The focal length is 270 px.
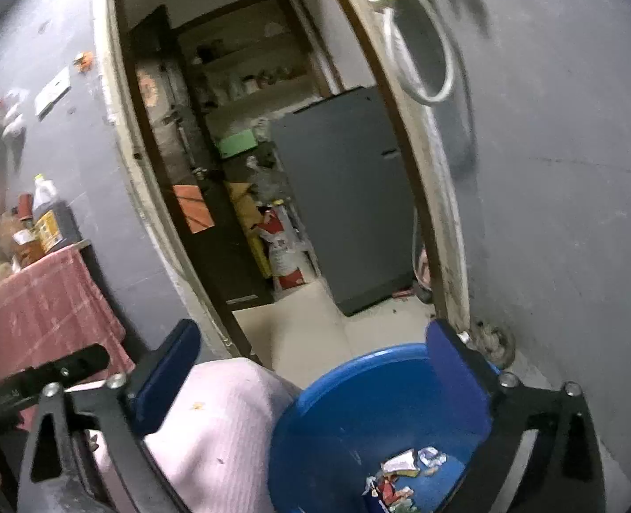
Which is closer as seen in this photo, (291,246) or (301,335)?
(301,335)

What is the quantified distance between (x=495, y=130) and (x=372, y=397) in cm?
59.5

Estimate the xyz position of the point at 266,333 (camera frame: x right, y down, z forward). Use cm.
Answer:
(-23.7, 37.6, 127.9)

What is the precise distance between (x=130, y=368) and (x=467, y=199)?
101.2cm

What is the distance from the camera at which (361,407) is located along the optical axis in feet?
1.169

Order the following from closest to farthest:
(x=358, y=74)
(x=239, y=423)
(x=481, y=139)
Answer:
(x=239, y=423) < (x=481, y=139) < (x=358, y=74)

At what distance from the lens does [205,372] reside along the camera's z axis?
11.41 inches

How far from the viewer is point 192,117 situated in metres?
1.214

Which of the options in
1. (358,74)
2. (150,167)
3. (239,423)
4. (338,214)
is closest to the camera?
(239,423)

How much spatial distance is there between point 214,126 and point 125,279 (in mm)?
1403

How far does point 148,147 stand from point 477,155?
87.5 cm

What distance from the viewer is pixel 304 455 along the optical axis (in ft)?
0.952

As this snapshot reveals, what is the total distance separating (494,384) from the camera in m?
0.064

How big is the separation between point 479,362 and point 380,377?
304mm

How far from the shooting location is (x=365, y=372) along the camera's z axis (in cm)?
34.6

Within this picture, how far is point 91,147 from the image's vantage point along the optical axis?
49.7 centimetres

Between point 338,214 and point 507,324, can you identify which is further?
point 338,214

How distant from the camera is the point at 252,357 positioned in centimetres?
86.5

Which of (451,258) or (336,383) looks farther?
(451,258)

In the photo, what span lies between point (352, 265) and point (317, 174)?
0.381 metres

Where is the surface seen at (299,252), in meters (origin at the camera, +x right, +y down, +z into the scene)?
(-0.096, -0.023, 1.613)

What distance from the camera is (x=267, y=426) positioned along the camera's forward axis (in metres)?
0.232

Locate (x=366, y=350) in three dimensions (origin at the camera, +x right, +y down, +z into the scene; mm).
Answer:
(188, 341, 941)
